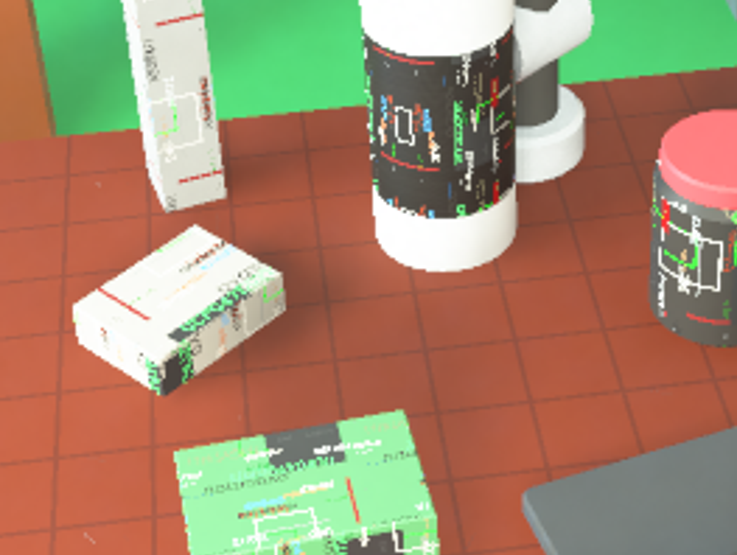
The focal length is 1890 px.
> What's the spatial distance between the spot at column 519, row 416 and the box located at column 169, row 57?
about 0.31 m
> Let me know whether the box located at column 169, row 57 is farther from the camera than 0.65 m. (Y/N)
Y
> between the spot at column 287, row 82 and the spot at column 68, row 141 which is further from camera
the spot at column 287, row 82
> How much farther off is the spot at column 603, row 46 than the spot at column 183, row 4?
about 1.64 m
